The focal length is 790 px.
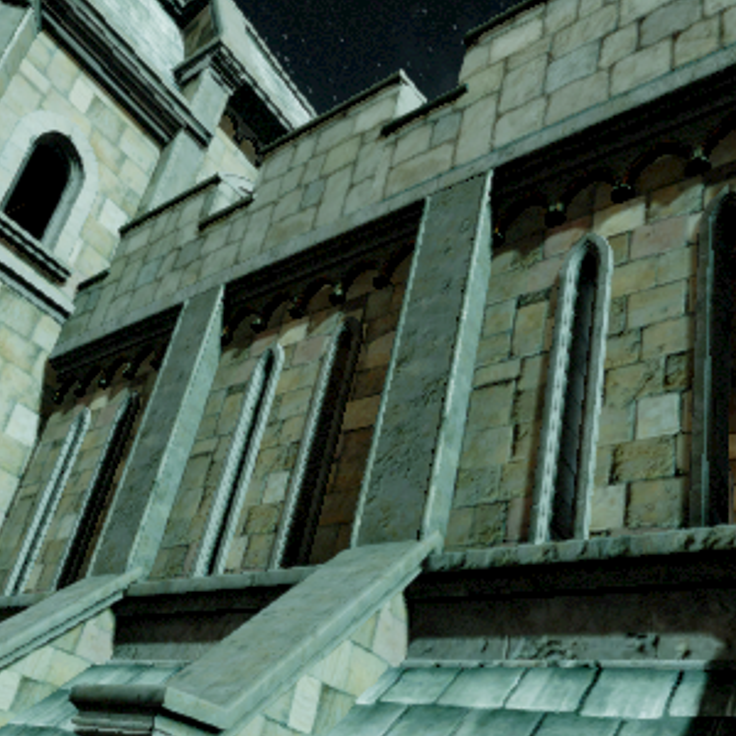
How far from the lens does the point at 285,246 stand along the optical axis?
8344 mm

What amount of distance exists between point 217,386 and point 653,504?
491cm

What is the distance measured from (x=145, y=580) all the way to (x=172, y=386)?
211cm

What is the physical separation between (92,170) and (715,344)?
32.6ft

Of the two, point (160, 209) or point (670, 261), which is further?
point (160, 209)

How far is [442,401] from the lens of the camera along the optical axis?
18.4 feet

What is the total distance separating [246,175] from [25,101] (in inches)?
166

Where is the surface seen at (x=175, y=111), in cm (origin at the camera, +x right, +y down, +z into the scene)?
(-302, -384, 1334)

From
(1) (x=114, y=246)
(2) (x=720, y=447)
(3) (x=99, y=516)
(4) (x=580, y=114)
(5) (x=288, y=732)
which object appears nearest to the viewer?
(5) (x=288, y=732)

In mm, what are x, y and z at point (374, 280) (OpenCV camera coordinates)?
(50, -714, 7324)

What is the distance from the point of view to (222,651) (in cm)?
409

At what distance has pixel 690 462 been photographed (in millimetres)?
4463

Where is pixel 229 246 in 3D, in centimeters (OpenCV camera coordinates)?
(-156, -127, 924)

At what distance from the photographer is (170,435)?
7.63 m

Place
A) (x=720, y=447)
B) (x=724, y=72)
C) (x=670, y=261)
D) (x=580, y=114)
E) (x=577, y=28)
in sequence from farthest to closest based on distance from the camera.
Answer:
(x=577, y=28) > (x=580, y=114) > (x=724, y=72) > (x=670, y=261) > (x=720, y=447)

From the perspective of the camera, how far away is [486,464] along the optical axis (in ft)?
17.7

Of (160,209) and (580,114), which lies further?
(160,209)

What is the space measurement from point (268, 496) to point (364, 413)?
1092 mm

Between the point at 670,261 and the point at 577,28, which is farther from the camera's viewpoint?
the point at 577,28

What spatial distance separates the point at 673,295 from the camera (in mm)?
5315

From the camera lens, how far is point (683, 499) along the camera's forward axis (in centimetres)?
438

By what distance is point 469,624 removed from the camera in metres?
4.64

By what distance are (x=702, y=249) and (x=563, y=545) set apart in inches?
87.3
